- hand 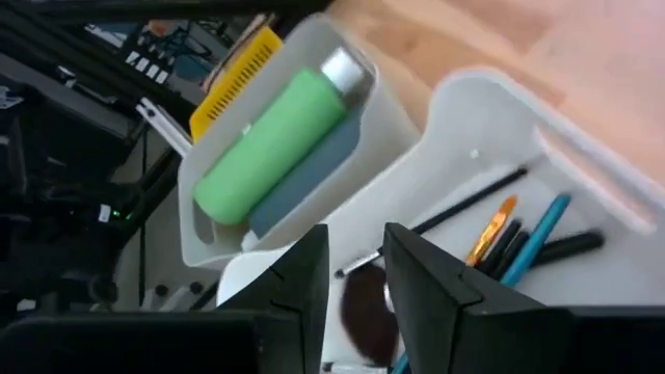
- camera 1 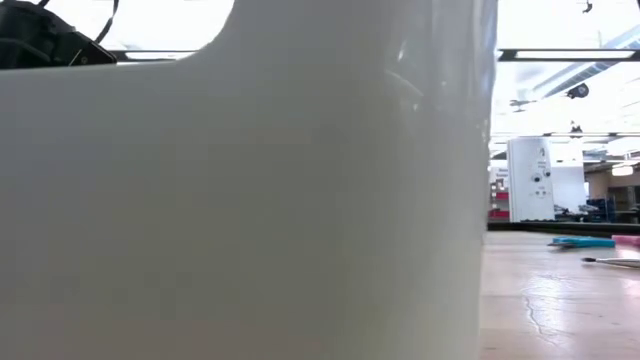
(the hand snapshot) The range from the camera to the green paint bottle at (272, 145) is 25.1cm.
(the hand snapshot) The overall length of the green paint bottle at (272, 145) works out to 16.0cm.
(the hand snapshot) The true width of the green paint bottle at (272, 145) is 4.4cm.
